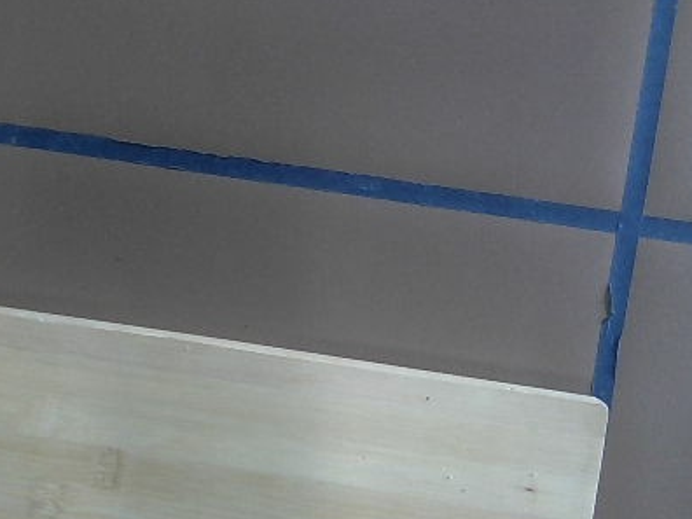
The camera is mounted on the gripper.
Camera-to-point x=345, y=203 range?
38.1 centimeters
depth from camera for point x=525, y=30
37.8 centimeters
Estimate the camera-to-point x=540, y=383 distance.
38.2 centimeters
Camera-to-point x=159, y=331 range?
37.7 centimeters
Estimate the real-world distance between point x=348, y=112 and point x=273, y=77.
3.9 centimeters
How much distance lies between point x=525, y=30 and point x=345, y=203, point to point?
11.7 centimeters
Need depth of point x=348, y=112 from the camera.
38.0 centimeters
